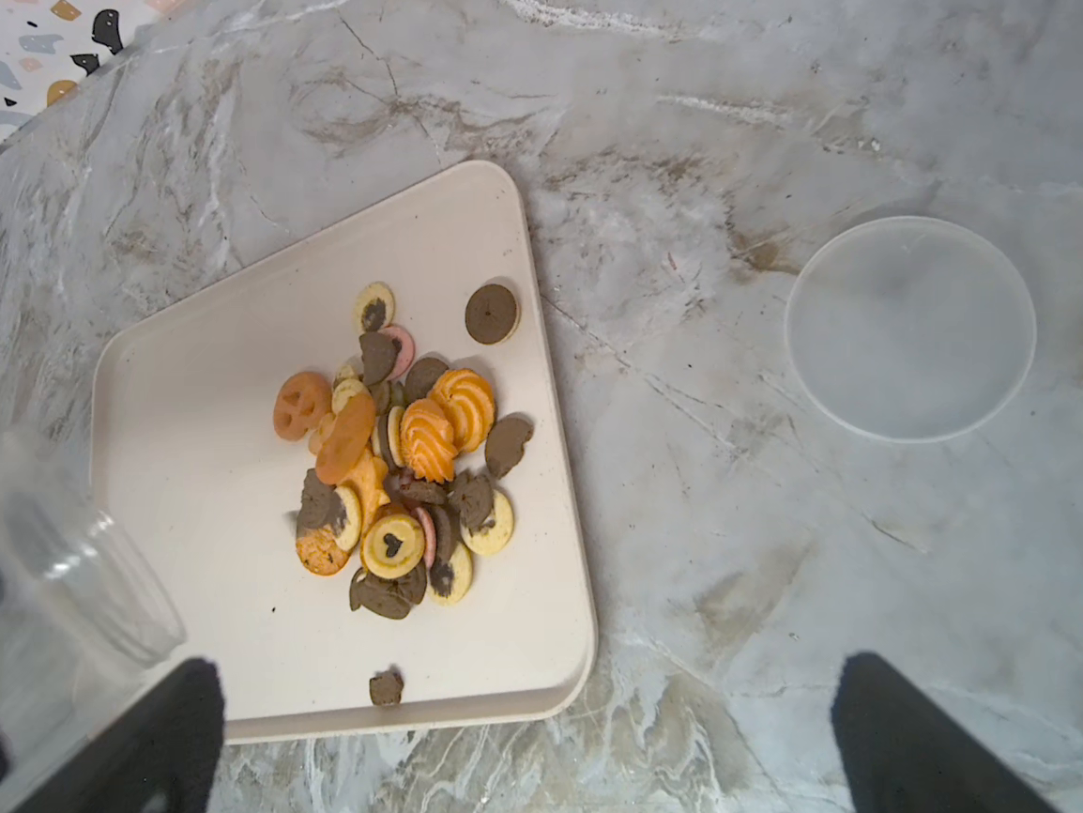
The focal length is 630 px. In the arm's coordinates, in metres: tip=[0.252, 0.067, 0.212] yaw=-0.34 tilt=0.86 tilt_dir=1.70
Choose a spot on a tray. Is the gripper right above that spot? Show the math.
Tray: at (197, 477)
Where the gripper would land: (754, 583)
Error right in the image ≈ -0.357 m
Error up in the image ≈ 0.048 m
Image right, in the arm's axes = (cos(yaw), sin(yaw)) = (cos(-0.34), sin(-0.34)) = (0.943, -0.333)
Image up, in the arm's axes = (-sin(yaw), cos(yaw)) = (0.333, 0.943)
Move = error right × image right + error up × image up = -0.357 × (0.943, -0.333) + 0.048 × (0.333, 0.943) = (-0.321, 0.164) m
Goal = tip + move = (0.252, 0.067) + (-0.321, 0.164) = (-0.069, 0.231) m
Distance to move = √((-0.321)² + 0.164²) = 0.360 m
Lined up (within 0.02 m)? 0.360 ≥ 0.02, so no
